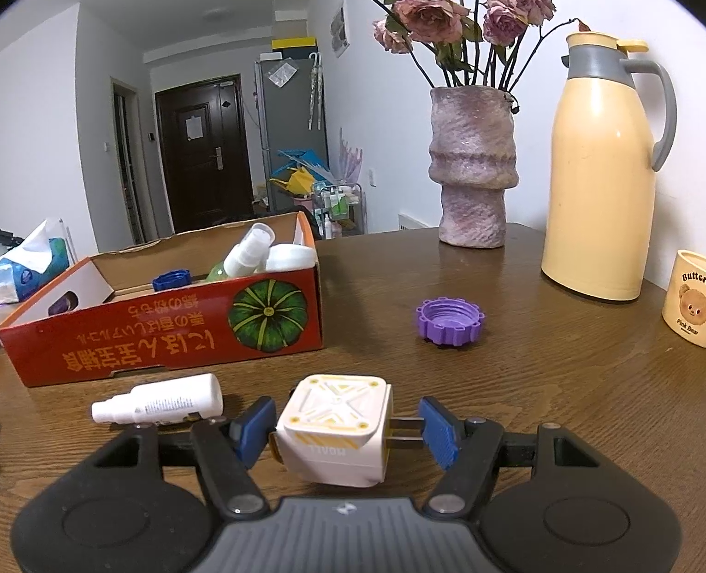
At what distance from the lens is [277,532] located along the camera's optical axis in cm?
4.4

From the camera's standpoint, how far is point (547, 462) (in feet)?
0.208

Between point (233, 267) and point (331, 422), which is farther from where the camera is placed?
point (233, 267)

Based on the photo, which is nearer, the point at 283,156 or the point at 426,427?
the point at 426,427

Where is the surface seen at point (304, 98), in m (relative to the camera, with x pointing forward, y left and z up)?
(2.593, 0.400, 1.616)

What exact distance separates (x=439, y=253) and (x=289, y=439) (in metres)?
0.403

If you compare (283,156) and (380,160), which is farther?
(283,156)

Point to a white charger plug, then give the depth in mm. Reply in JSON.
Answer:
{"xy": [333, 432], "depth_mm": 106}

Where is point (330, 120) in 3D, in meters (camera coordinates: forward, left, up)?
(2.533, 0.175, 1.344)

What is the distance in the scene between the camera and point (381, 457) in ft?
0.346

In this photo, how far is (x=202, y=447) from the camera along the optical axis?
7.3cm

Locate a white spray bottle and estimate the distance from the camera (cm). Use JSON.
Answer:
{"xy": [163, 400], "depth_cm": 17.8}

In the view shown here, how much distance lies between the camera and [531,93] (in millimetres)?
601

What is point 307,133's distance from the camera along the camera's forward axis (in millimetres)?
2725

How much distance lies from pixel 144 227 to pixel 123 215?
0.599m

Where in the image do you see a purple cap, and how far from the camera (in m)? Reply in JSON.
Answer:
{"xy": [449, 320], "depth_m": 0.267}

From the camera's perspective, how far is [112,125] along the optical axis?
2.425m

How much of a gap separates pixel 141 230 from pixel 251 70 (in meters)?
2.486

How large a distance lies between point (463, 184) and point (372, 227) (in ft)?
4.922

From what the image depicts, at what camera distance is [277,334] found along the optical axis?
0.250 metres
